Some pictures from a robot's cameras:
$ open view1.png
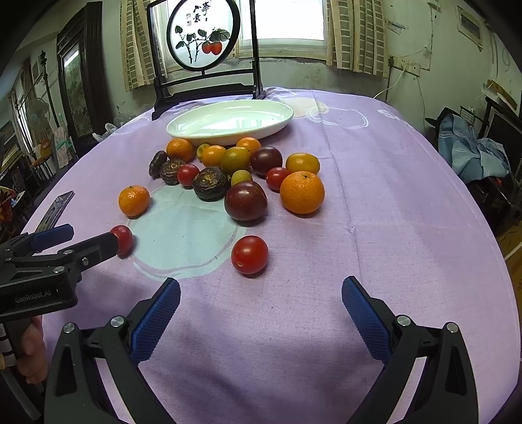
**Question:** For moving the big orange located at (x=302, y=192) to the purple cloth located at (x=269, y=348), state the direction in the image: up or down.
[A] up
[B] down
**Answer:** [B] down

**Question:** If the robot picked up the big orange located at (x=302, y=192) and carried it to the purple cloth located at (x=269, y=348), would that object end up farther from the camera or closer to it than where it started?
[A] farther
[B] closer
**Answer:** [B] closer

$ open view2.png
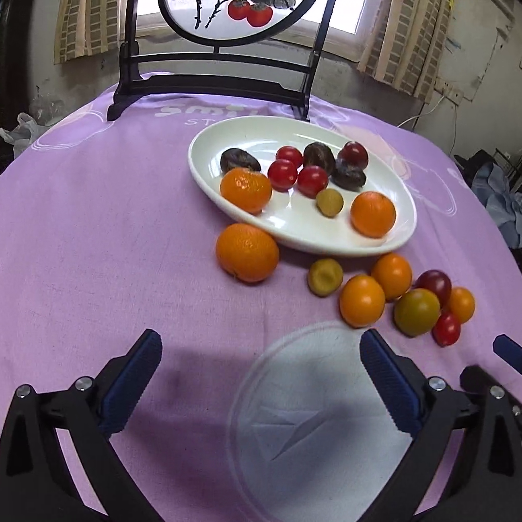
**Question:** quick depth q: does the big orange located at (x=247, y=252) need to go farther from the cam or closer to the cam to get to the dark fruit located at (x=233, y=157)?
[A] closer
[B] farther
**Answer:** [B] farther

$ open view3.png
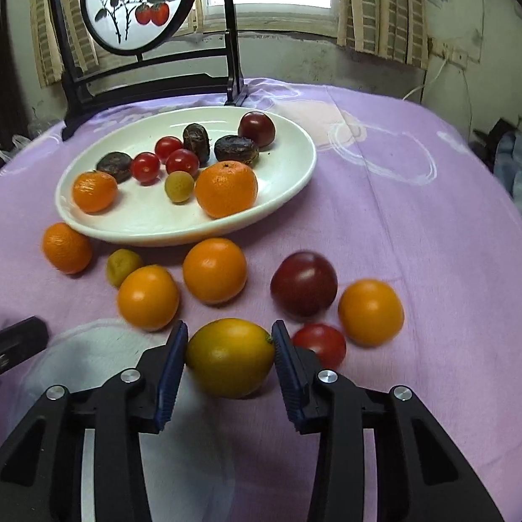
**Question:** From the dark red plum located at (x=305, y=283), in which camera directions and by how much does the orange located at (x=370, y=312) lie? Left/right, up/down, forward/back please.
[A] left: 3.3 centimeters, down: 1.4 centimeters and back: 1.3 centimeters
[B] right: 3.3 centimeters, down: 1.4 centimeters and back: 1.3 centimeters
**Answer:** [B] right: 3.3 centimeters, down: 1.4 centimeters and back: 1.3 centimeters

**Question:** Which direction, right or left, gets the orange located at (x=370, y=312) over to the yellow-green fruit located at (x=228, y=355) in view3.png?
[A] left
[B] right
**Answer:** [A] left

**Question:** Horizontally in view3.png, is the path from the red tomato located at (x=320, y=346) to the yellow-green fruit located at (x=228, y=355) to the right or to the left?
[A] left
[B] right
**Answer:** [A] left

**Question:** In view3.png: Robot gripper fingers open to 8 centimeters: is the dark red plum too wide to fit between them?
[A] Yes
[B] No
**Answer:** [B] No

